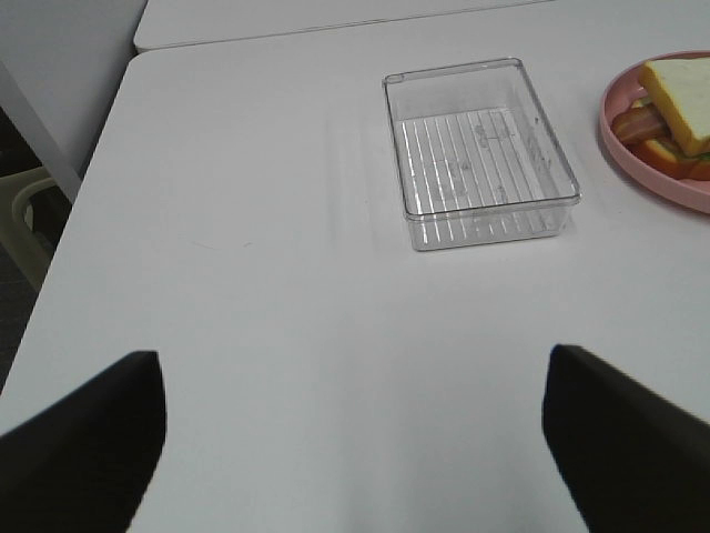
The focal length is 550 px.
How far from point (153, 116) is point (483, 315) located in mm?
421

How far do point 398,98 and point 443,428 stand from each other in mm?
323

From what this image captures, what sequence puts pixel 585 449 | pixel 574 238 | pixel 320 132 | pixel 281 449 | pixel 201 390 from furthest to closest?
pixel 320 132 > pixel 574 238 > pixel 201 390 > pixel 281 449 > pixel 585 449

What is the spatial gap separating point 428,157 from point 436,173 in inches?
0.95

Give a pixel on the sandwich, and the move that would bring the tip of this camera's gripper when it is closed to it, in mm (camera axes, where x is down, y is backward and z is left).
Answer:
[676,111], offset (-139, -334, -266)

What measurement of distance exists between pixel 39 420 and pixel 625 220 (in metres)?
0.455

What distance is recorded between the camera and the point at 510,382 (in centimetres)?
37.1

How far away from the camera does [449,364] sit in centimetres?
38.3

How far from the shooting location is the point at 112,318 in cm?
43.8

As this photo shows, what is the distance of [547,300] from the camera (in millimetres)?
409

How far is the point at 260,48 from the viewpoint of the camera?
2.216 feet

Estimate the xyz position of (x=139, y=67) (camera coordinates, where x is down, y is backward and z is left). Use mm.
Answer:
(-213, -672, 260)

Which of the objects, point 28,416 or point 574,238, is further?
point 574,238

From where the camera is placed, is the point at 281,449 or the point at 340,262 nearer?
the point at 281,449

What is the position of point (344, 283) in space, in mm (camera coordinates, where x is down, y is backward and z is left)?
(33, -437, 7)

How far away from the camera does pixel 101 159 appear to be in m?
0.567

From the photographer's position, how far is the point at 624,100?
528 mm

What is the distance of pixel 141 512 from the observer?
34.1cm
